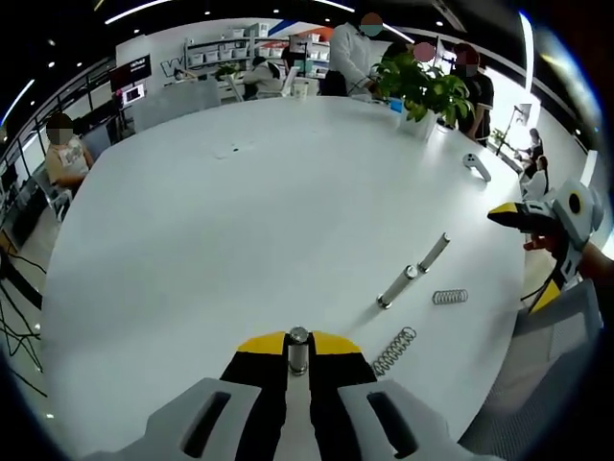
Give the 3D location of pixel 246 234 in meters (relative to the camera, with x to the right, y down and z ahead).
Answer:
(-0.069, -0.004, 0.235)

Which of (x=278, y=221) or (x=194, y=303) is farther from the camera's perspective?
(x=278, y=221)

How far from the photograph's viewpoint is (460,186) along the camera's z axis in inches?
15.20

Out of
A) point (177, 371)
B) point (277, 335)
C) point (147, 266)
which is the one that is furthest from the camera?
point (147, 266)

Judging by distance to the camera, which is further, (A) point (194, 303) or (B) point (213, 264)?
(B) point (213, 264)

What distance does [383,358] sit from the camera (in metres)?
0.148

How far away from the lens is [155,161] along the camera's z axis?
0.375 m

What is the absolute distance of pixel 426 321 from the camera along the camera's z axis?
0.563 ft

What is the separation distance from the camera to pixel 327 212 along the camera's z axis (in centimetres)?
27.2

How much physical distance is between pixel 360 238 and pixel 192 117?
0.846 meters

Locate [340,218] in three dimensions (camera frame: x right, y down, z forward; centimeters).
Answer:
(4.8, -2.7, 26.5)

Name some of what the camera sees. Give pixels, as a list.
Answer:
- pin [298, 351]

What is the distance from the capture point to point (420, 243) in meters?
0.245

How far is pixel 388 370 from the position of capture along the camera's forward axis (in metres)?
0.140

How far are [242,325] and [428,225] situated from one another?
288 mm

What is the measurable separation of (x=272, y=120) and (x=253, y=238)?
50.0 centimetres

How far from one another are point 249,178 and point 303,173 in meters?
0.092

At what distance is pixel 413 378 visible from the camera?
0.434 feet
